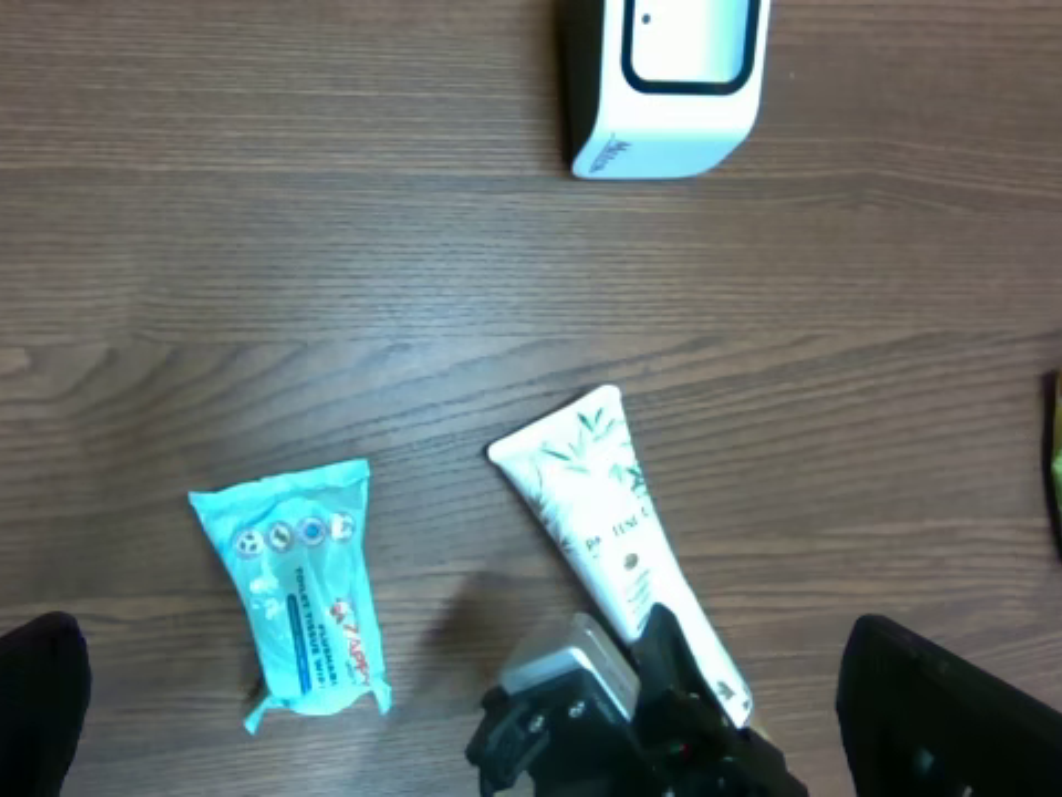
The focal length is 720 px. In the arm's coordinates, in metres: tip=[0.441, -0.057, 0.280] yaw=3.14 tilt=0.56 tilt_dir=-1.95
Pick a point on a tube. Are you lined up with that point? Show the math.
Tube: pixel (569, 463)
Going straight down, the gripper lands at: (327, 499)
Error right in the picture ≈ 0.127 m
Error up in the picture ≈ 0.018 m
Picture right, in the arm's axes = (cos(yaw), sin(yaw)) = (cos(3.14), sin(3.14)) = (-1.000, 0.002)
Picture up, in the arm's axes = (-sin(yaw), cos(yaw)) = (-0.002, -1.000)
Move = error right · picture right + error up · picture up = 0.127 · (-1.000, 0.002) + 0.018 · (-0.002, -1.000) = (-0.127, -0.018) m
New position = tip + move = (0.441, -0.057) + (-0.127, -0.018) = (0.314, -0.075) m
Distance to move = √((-0.127)² + (-0.018)²) = 0.128 m
Lined up (within 0.02 m)? 0.128 ≥ 0.02, so no
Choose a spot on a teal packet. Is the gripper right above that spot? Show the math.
Teal packet: pixel (284, 521)
Going straight down, the gripper lands at: (327, 499)
Error right in the picture ≈ -0.021 m
Error up in the picture ≈ -0.010 m
Picture right, in the arm's axes = (cos(yaw), sin(yaw)) = (cos(3.14), sin(3.14)) = (-1.000, 0.002)
Picture up, in the arm's axes = (-sin(yaw), cos(yaw)) = (-0.002, -1.000)
Move = error right · picture right + error up · picture up = -0.021 · (-1.000, 0.002) + (-0.010) · (-0.002, -1.000) = (0.021, 0.010) m
New position = tip + move = (0.441, -0.057) + (0.021, 0.010) = (0.462, -0.047) m
Distance to move = √(0.021² + 0.010²) = 0.023 m
Lined up (within 0.02 m)? 0.023 ≥ 0.02, so no
